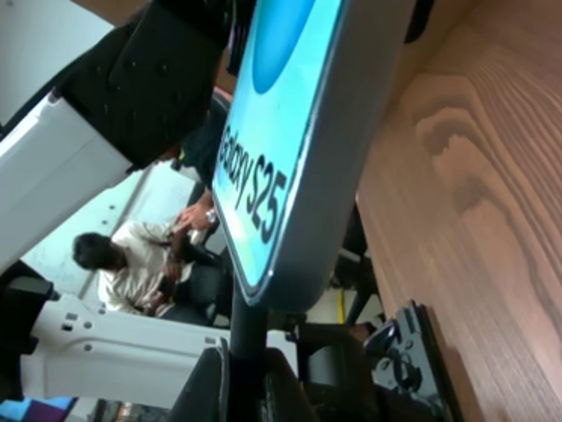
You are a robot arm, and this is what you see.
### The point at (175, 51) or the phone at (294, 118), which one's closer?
The phone at (294, 118).

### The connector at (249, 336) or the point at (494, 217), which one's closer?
The connector at (249, 336).

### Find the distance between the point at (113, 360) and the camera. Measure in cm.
~33.4 centimetres.

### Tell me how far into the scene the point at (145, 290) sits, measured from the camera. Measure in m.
~2.504 metres.

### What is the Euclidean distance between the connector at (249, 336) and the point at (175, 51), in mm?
~154 millimetres.

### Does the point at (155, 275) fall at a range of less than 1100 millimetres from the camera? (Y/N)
N.

